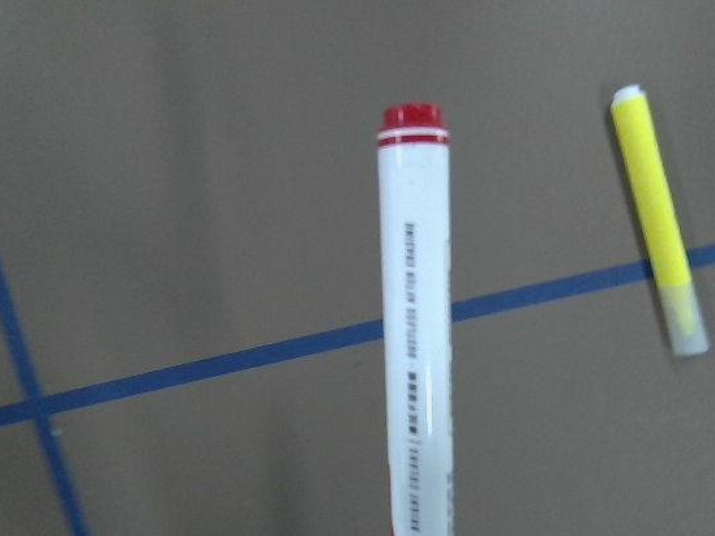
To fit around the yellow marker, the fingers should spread 0.016 m.
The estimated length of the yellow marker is 0.131 m.
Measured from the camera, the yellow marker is 0.277 m away.
